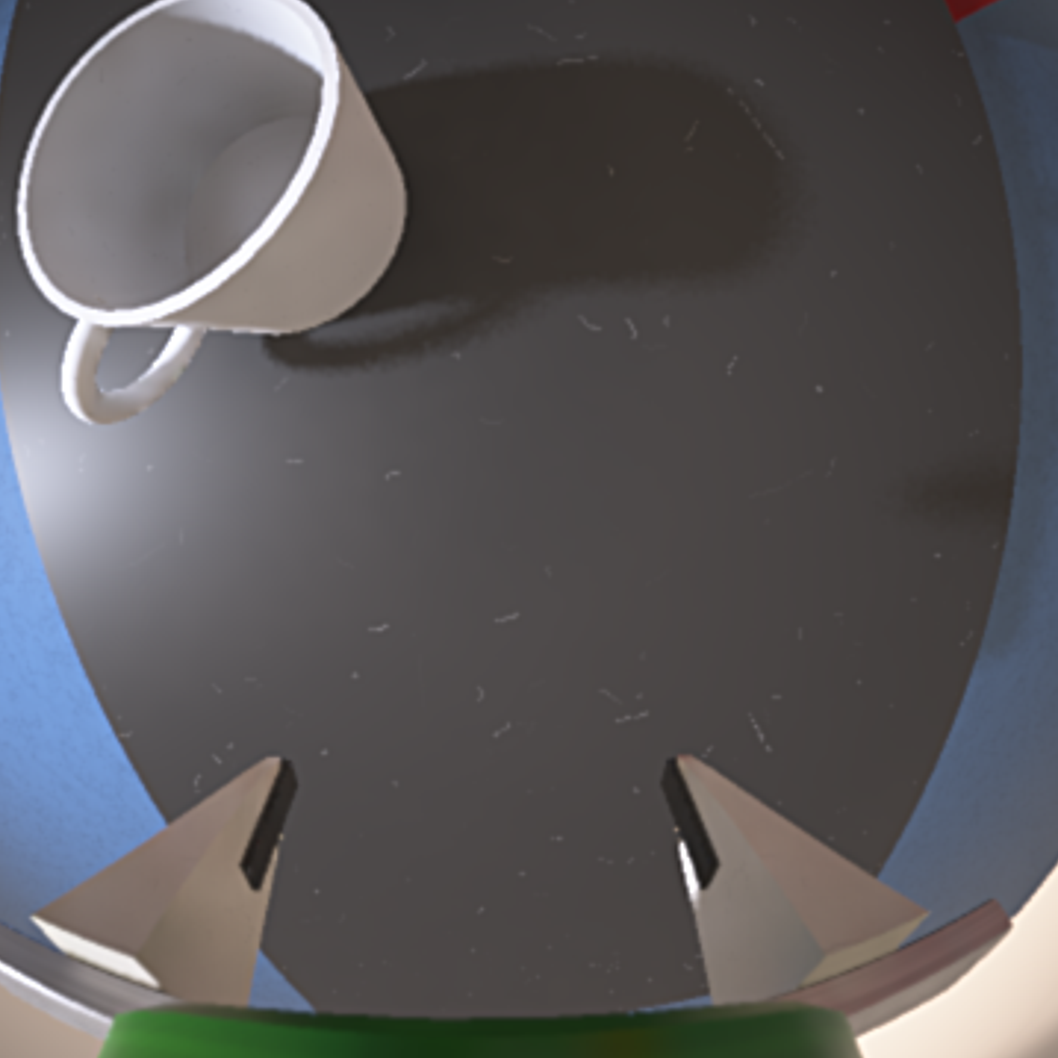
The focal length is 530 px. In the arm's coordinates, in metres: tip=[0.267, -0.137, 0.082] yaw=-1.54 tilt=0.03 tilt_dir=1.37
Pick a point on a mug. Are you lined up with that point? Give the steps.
Mug: pixel (204, 184)
Going straight down, the gripper lands at: (486, 530)
Error right in the image ≈ -0.104 m
Error up in the image ≈ 0.139 m
Image right, in the arm's axes = (cos(yaw), sin(yaw)) = (cos(-1.54), sin(-1.54)) = (0.031, -1.000)
Image up, in the arm's axes = (-sin(yaw), cos(yaw)) = (1.000, 0.031)
Move = error right · image right + error up · image up = -0.104 · (0.031, -1.000) + 0.139 · (1.000, 0.031) = (0.136, 0.108) m
Goal = tip + move = (0.267, -0.137) + (0.136, 0.108) = (0.403, -0.029) m
Length of the move = √(0.136² + 0.108²) = 0.174 m
Lined up (within 0.02 m)? 0.174 ≥ 0.02, so no
